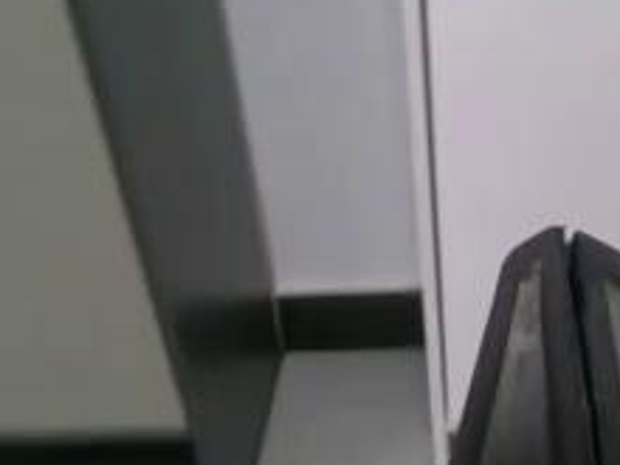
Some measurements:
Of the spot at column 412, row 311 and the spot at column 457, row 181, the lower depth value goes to the spot at column 457, row 181.
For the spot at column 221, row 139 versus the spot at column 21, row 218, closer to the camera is the spot at column 21, row 218.
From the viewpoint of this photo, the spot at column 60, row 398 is 72.3 centimeters away.
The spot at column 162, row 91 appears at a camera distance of 67.6 centimeters.
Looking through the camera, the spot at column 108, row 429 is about 73.3 centimeters away.
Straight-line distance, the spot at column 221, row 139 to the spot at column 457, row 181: 28.4 centimeters.
